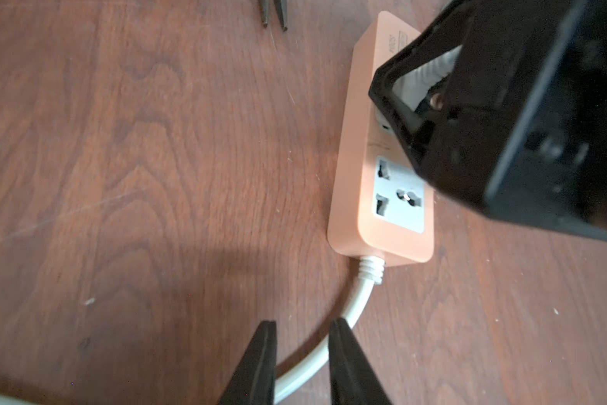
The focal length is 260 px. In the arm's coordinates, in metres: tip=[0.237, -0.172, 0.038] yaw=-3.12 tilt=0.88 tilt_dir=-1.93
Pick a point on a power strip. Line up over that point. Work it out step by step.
Power strip: pixel (381, 215)
Going straight down, the gripper lands at: (278, 311)
Offset right in the picture ≈ 0.041 m
Offset up in the picture ≈ 0.041 m
Picture right, in the arm's axes = (cos(yaw), sin(yaw)) = (cos(-3.12), sin(-3.12)) = (-1.000, -0.022)
Picture up, in the arm's axes = (-sin(yaw), cos(yaw)) = (0.022, -1.000)
Move = offset right × picture right + offset up × picture up = 0.041 × (-1.000, -0.022) + 0.041 × (0.022, -1.000) = (-0.040, -0.042) m
Goal = tip + move = (0.237, -0.172) + (-0.040, -0.042) = (0.197, -0.214) m
Length of the move = √((-0.040)² + (-0.042)²) = 0.058 m
Lined up before moving (within 0.02 m)? 0.058 ≥ 0.02, so no
